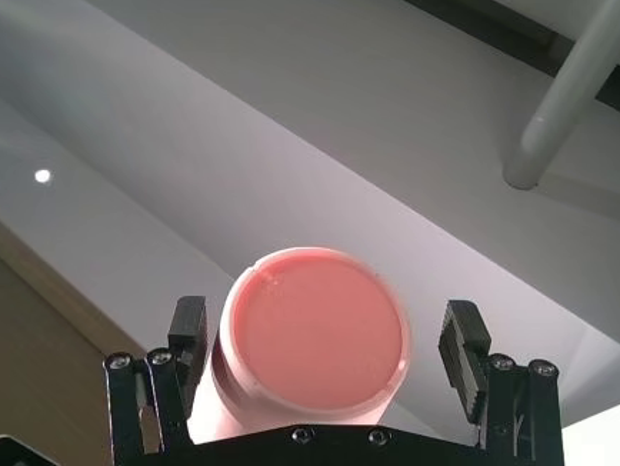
1. Could you tell me how far apart pixel (215, 30) and pixel (373, 226) really are?
A: 18 cm B: 40 cm C: 27 cm
B: 40 cm
2. In this image, which is closer: pixel (55, 396) or pixel (182, 63)?
A: pixel (55, 396) B: pixel (182, 63)
B: pixel (182, 63)
3. What is the distance between pixel (415, 90) and pixel (182, 63), measured point to point?
A: 23 cm B: 34 cm
B: 34 cm
